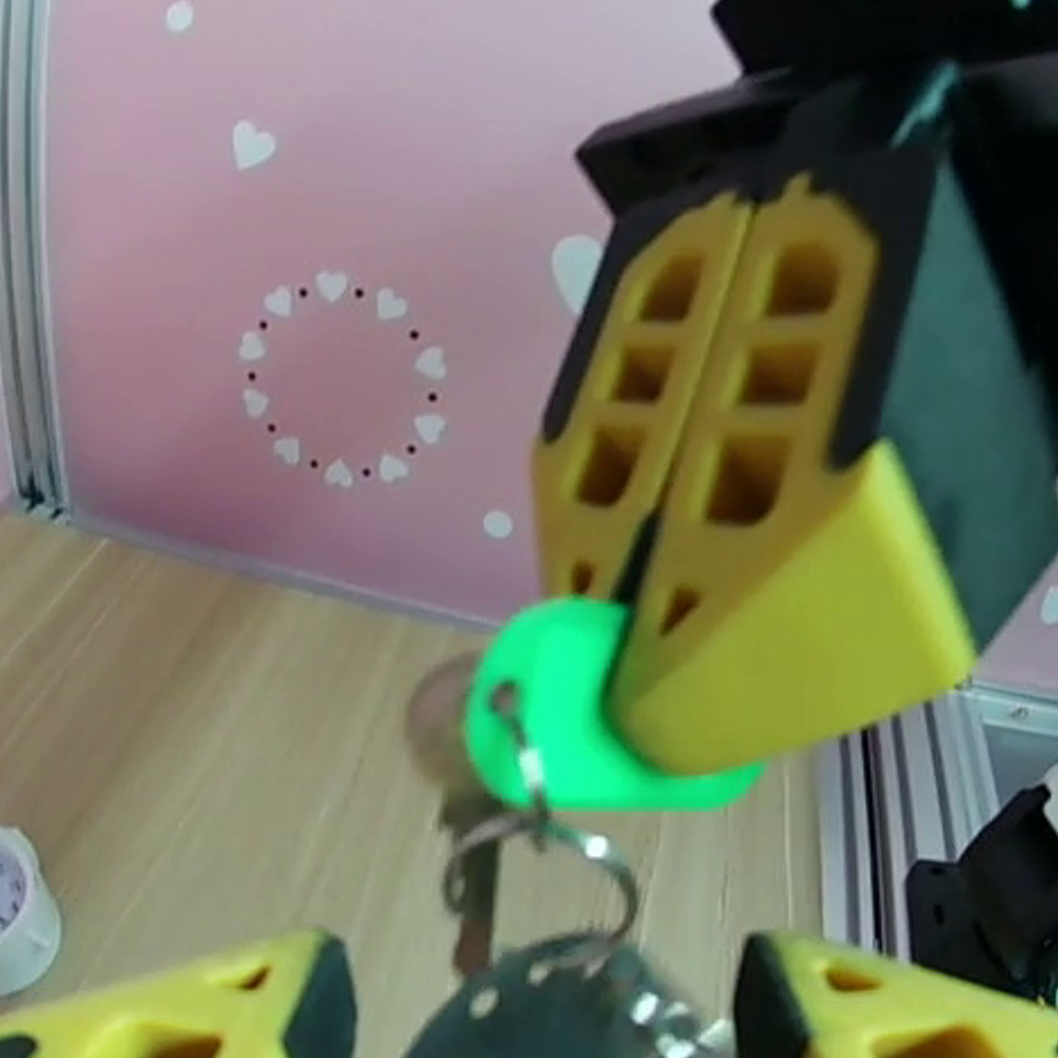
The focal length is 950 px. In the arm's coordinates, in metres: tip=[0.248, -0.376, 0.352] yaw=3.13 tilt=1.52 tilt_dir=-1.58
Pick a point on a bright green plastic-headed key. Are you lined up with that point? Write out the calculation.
Bright green plastic-headed key: pixel (554, 654)
Going straight down, the gripper lands: below the picture
Error right in the picture: about -0.005 m
Error up in the picture: about 0.017 m
Picture right, in the arm's axes = (cos(yaw), sin(yaw)) = (cos(3.13), sin(3.13)) = (-1.000, 0.012)
Picture up, in the arm's axes = (-sin(yaw), cos(yaw)) = (-0.012, -1.000)
Move = error right * picture right + error up * picture up = -0.005 * (-1.000, 0.012) + 0.017 * (-0.012, -1.000) = (0.005, -0.017) m
Target = tip + move = (0.248, -0.376) + (0.005, -0.017) = (0.253, -0.393) m
Distance to move = sqrt(0.005^2 + (-0.017)^2) = 0.018 m
Lined up (within 0.02 m)? 0.018 < 0.02, so yes
